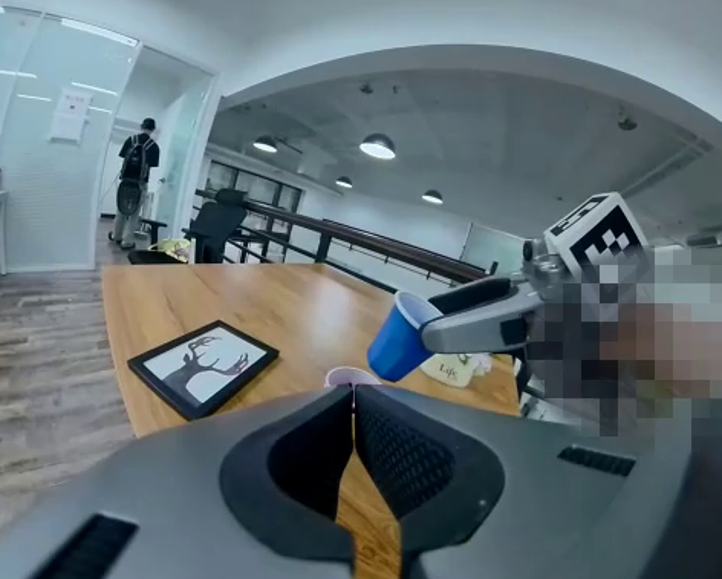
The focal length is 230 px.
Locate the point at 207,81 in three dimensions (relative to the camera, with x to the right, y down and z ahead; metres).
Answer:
(-1.829, -2.479, 1.820)

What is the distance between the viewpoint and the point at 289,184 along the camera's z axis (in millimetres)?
5795

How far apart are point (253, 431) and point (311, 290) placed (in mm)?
775

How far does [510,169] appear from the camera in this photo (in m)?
3.930

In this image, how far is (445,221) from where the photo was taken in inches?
204.68

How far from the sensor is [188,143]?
2023 mm

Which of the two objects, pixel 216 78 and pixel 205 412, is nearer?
pixel 205 412

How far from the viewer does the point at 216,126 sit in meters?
3.908

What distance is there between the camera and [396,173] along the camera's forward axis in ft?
17.759

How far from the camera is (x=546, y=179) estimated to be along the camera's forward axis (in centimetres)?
369.6

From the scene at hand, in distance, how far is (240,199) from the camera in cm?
177.1

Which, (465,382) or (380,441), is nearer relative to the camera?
(380,441)

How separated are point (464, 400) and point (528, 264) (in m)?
0.381

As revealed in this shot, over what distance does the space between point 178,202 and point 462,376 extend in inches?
124.58

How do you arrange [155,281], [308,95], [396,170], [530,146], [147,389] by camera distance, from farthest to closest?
[396,170] > [308,95] > [530,146] > [155,281] > [147,389]

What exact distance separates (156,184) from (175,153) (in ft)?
2.336

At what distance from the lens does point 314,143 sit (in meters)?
5.227

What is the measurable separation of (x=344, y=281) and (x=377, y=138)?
275.8cm

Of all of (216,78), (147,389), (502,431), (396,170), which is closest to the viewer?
(502,431)

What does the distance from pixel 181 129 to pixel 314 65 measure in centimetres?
219.2

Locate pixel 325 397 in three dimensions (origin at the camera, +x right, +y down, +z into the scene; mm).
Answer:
(-15, 48, 96)

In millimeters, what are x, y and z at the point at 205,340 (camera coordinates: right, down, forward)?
(-280, 97, 367)

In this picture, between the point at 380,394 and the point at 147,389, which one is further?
the point at 147,389
